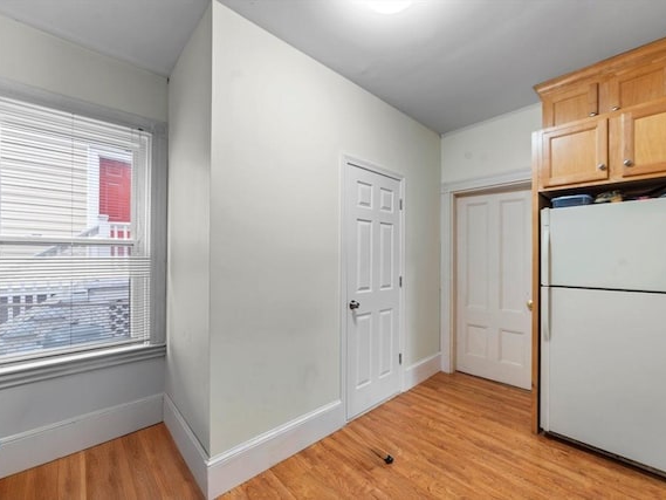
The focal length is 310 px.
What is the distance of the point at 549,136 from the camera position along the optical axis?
2.17 meters

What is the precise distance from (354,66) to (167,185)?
172 cm

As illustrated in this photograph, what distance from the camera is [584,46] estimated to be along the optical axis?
1.97 meters

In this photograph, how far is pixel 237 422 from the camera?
1791mm

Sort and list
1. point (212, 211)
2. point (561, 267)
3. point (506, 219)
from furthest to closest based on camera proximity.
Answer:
1. point (506, 219)
2. point (561, 267)
3. point (212, 211)

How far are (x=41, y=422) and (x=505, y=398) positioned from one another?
353 centimetres

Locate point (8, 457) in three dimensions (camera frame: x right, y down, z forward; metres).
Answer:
(-1.91, 1.23, 1.87)

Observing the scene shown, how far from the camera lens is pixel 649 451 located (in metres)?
1.76

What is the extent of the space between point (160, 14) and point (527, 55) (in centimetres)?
238

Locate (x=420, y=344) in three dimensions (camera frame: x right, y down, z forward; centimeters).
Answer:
(93, 100, 318)

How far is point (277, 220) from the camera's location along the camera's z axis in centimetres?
197

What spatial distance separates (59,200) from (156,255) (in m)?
0.68

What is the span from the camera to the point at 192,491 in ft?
5.67

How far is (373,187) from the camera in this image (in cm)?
266

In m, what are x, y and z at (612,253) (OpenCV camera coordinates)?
(1.79, 0.02, 1.90)

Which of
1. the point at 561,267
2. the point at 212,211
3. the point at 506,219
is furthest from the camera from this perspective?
the point at 506,219

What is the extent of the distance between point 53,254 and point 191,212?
0.98 m

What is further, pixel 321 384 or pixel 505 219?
pixel 505 219

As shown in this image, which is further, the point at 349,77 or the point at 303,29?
the point at 349,77

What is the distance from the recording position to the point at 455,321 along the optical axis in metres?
3.45

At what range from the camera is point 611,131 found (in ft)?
6.26

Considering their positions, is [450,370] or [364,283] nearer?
[364,283]

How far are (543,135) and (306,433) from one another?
2729 mm
